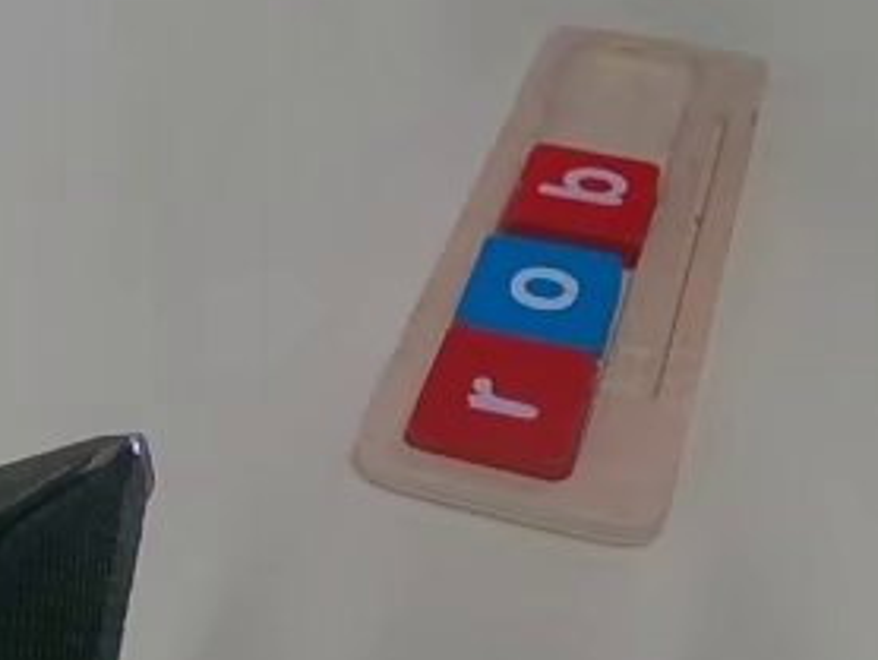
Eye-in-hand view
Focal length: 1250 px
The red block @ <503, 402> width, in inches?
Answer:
1.1 in
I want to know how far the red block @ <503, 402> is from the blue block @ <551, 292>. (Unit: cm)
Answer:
3.0 cm
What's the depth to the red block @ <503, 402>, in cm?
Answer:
21.2 cm
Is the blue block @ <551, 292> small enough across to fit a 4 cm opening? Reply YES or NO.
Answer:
YES
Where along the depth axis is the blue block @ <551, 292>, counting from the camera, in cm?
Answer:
23.2 cm
